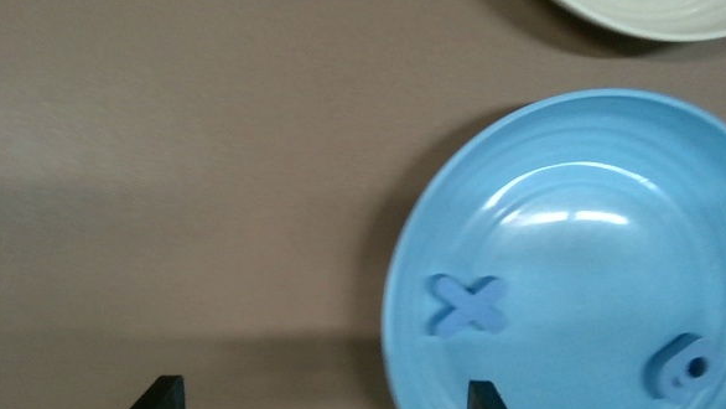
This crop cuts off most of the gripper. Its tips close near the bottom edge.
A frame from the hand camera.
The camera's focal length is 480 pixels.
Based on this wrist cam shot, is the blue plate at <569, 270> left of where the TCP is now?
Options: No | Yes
No
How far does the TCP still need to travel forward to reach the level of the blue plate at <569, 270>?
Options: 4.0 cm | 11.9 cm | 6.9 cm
6.9 cm
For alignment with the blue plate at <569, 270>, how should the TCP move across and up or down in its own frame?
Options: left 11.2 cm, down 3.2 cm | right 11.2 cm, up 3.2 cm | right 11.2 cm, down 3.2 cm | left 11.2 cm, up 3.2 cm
right 11.2 cm, up 3.2 cm
